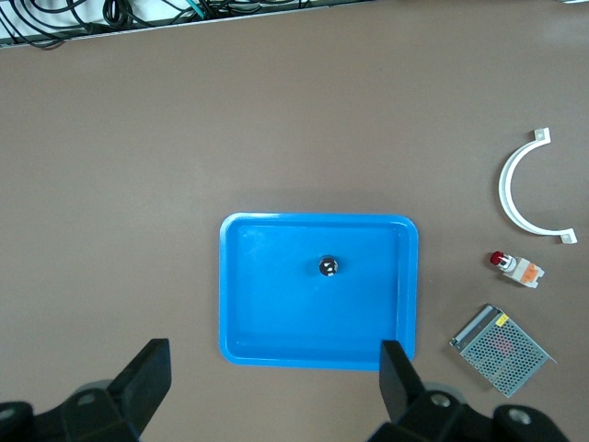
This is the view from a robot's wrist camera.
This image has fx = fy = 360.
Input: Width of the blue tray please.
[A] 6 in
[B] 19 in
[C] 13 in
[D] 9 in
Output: [C]
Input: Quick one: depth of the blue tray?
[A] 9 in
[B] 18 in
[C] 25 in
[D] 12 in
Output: [C]
